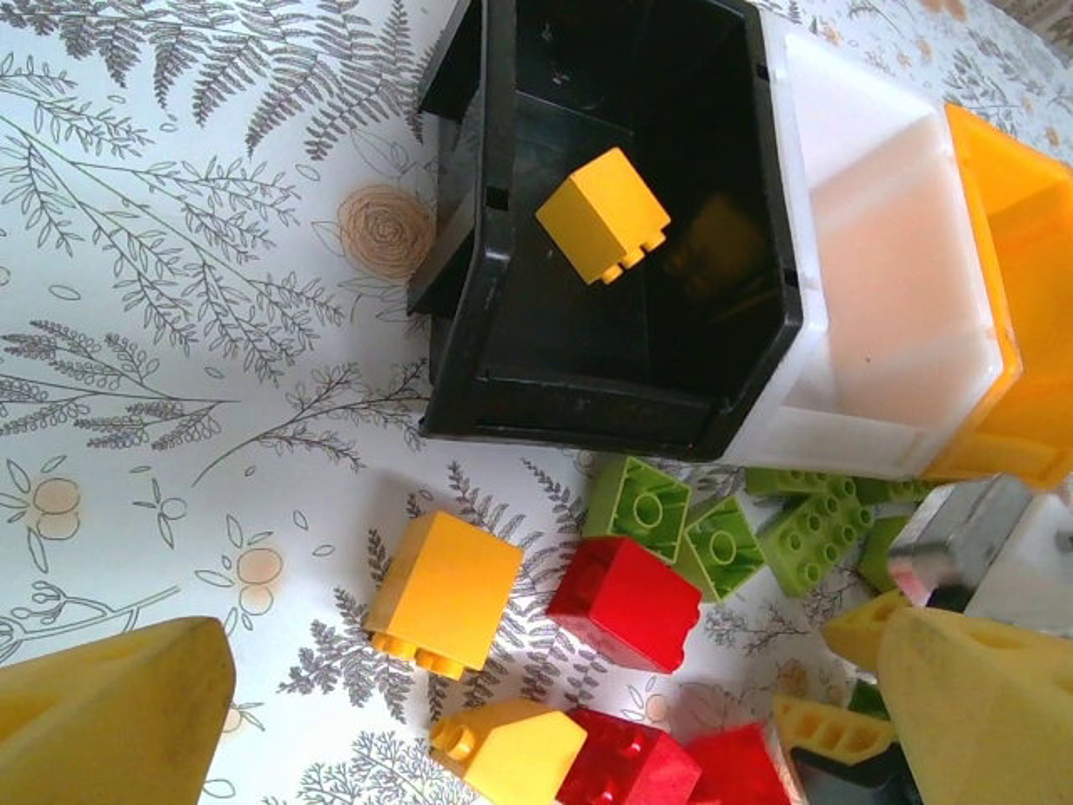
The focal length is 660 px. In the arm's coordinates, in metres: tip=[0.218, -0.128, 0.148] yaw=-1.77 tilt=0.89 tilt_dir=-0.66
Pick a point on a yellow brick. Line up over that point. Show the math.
Yellow brick: at (445, 591)
Where the gripper would land: (356, 631)
Error right in the image: about 0.020 m
Error up in the image: about 0.011 m
Image right, in the arm's axes = (cos(yaw), sin(yaw)) = (cos(-1.77), sin(-1.77)) = (-0.198, -0.980)
Image up, in the arm's axes = (-sin(yaw), cos(yaw)) = (0.980, -0.198)
Move = error right * image right + error up * image up = 0.020 * (-0.198, -0.980) + 0.011 * (0.980, -0.198) = (0.007, -0.022) m
Goal = tip + move = (0.218, -0.128) + (0.007, -0.022) = (0.225, -0.150) m
Length of the move = sqrt(0.007^2 + (-0.022)^2) = 0.023 m
Already lined up (within 0.02 m)? 0.023 >= 0.02, so no
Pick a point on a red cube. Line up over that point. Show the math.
Red cube: at (624, 601)
Where the gripper would land: (356, 631)
Error right in the image: about 0.083 m
Error up in the image: about 0.008 m
Image right, in the arm's axes = (cos(yaw), sin(yaw)) = (cos(-1.77), sin(-1.77)) = (-0.198, -0.980)
Image up, in the arm's axes = (-sin(yaw), cos(yaw)) = (0.980, -0.198)
Move = error right * image right + error up * image up = 0.083 * (-0.198, -0.980) + 0.008 * (0.980, -0.198) = (-0.009, -0.083) m
Goal = tip + move = (0.218, -0.128) + (-0.009, -0.083) = (0.209, -0.211) m
Length of the move = sqrt((-0.009)^2 + (-0.083)^2) = 0.083 m
Already lined up (within 0.02 m)? 0.083 >= 0.02, so no
